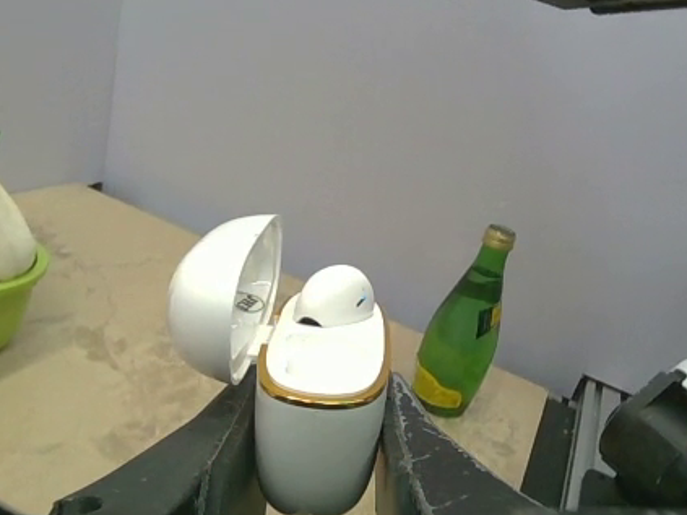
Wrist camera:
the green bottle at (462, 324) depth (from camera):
22.3 inches.
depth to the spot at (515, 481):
21.1 inches.
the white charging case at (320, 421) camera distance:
3.9 inches.
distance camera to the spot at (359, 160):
30.8 inches.
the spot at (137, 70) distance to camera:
35.2 inches.
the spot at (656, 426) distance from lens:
16.0 inches.
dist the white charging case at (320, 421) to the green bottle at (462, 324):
19.0 inches.
